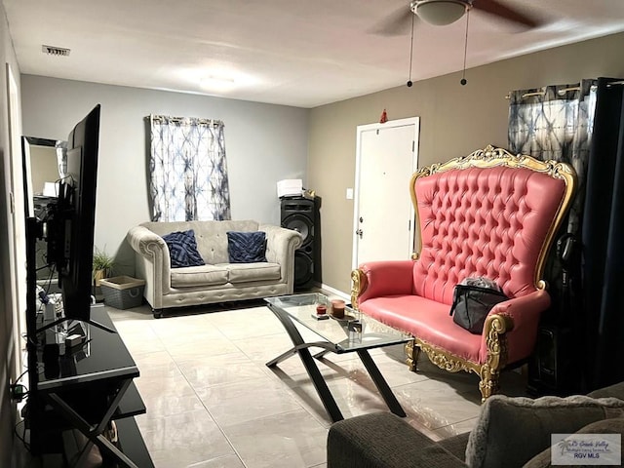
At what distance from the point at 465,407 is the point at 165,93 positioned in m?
4.51

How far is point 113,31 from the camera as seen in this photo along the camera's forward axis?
10.5 feet

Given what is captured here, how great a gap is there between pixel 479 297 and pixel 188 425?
1.93m

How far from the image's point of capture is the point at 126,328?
4.43m

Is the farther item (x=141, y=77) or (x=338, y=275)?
(x=338, y=275)

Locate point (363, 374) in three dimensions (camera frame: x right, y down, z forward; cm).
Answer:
(37, 102, 347)

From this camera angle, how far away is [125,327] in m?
4.46

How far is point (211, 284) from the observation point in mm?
4988

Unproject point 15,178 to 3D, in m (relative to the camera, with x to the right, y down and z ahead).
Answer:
(-2.11, -0.39, 3.41)

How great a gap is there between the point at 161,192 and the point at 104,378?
12.4 feet

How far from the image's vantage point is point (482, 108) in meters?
3.87

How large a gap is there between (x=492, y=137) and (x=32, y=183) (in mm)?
3478

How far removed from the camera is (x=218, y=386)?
10.6 ft

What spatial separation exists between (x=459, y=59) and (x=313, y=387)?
105 inches

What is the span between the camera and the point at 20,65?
174 inches

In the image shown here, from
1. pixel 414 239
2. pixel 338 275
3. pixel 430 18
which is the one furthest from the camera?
pixel 338 275

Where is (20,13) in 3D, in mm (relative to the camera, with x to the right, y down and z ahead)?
(-1750, -1328, 2885)

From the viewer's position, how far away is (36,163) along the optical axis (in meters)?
3.44

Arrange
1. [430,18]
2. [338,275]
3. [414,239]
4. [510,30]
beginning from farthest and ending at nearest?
[338,275] > [414,239] > [510,30] > [430,18]

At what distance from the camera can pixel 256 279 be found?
522cm

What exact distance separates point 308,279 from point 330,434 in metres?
4.46

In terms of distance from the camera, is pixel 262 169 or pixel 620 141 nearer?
pixel 620 141

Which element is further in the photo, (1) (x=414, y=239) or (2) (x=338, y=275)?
(2) (x=338, y=275)
